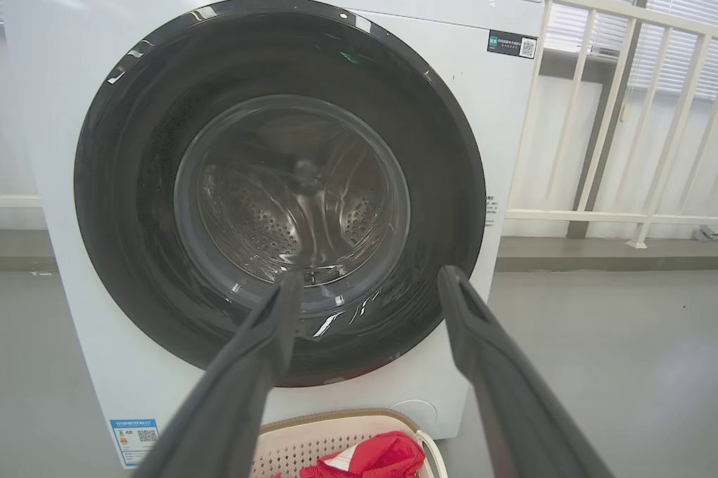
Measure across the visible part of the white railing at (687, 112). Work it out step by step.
Real size ≈ 92.6 cm
Edges: (667, 224), (704, 24)
Size in pixels = √((704 − 667)² + (224 − 24)²) = 203 px
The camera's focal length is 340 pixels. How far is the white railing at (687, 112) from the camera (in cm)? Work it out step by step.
Distance = focal length × real size / size in pixels = 340 × 92.6 / 203 = 155.1 cm
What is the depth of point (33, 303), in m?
1.02
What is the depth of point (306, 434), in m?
0.56
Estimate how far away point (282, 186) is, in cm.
46.7
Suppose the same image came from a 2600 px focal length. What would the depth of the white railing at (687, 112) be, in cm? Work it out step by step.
Distance = focal length × real size / size in pixels = 2600 × 92.6 / 203 = 1186.0 cm
